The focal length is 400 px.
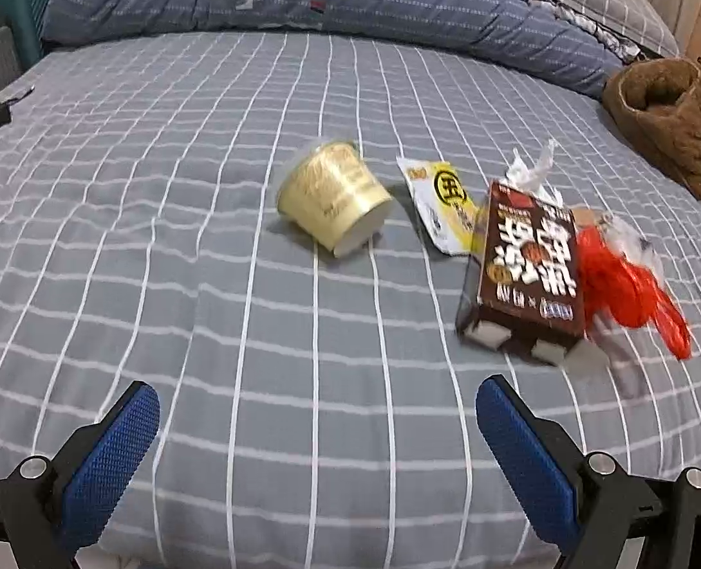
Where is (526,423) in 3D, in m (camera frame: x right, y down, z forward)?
(0.044, 0.034, 0.088)

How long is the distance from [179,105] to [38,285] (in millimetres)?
346

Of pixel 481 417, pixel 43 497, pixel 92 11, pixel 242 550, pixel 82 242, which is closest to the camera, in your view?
pixel 43 497

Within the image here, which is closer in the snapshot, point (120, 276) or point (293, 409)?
point (293, 409)

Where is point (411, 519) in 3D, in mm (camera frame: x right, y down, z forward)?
(39, 142, 208)

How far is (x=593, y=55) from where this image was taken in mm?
754

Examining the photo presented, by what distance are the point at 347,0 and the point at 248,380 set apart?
0.81 metres

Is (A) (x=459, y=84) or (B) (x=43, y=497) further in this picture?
(A) (x=459, y=84)

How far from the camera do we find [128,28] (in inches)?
26.50

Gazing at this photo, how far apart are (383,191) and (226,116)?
292mm

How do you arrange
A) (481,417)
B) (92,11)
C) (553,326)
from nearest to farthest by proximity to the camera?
1. (481,417)
2. (553,326)
3. (92,11)

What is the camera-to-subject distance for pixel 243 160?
0.39 meters

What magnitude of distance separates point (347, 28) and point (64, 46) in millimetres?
713

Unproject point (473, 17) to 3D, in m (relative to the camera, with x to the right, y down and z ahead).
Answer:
(0.293, -0.599, 0.717)

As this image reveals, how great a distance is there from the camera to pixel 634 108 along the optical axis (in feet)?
2.03

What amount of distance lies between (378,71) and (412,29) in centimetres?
22.7

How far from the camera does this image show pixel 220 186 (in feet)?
1.20

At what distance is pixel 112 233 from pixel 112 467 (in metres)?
0.29

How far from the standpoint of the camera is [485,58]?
2.681 feet

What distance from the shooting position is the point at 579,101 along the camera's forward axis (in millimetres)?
781

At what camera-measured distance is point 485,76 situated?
0.74m

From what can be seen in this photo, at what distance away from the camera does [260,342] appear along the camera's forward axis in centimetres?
25.9

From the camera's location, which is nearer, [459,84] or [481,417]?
[481,417]
